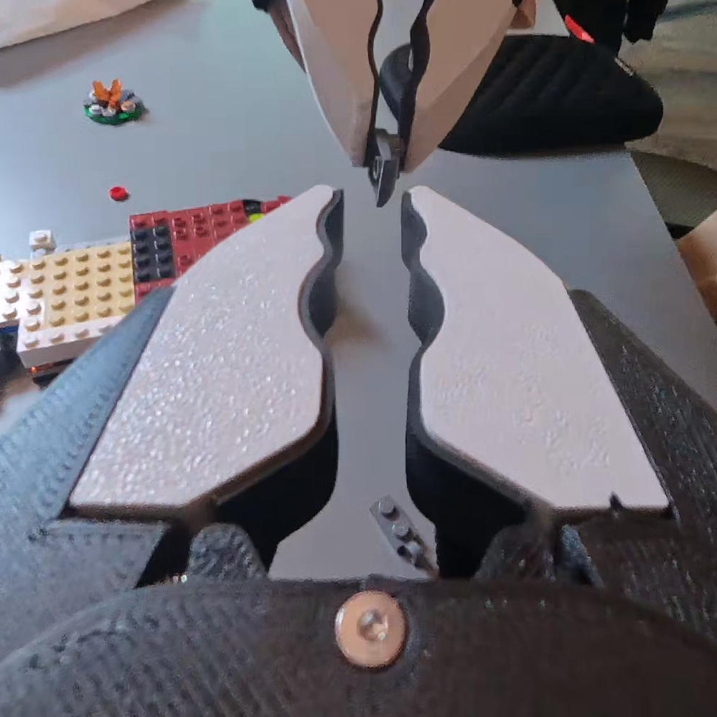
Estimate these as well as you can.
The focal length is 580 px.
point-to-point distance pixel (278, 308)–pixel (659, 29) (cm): 278
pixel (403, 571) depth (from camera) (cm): 20
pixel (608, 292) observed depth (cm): 27
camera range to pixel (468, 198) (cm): 30
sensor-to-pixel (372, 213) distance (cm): 29
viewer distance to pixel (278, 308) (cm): 9
